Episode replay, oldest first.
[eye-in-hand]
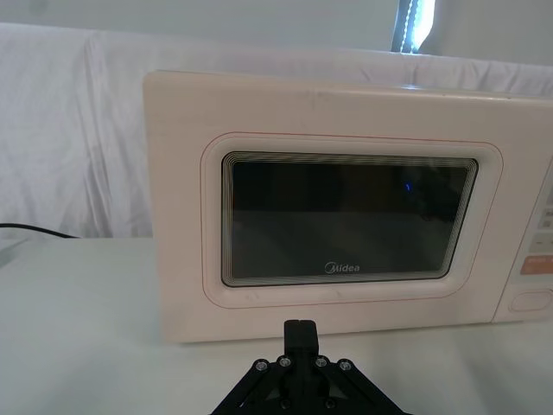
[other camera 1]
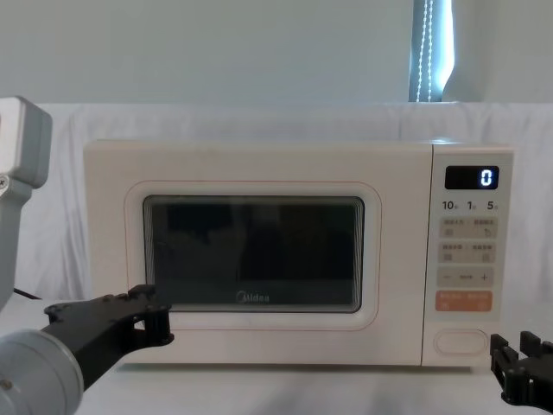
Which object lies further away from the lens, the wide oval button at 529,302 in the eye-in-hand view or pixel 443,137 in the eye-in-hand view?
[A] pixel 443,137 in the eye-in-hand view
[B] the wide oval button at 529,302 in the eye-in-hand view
[B] the wide oval button at 529,302 in the eye-in-hand view
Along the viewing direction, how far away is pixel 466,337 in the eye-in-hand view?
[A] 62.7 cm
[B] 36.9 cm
[B] 36.9 cm
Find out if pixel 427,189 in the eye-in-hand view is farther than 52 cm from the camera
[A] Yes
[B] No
[B] No
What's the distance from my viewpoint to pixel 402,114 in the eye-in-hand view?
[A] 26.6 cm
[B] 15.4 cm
[A] 26.6 cm
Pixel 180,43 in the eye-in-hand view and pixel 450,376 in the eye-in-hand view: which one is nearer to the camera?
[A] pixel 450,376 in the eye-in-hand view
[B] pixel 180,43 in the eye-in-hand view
[A] pixel 450,376 in the eye-in-hand view
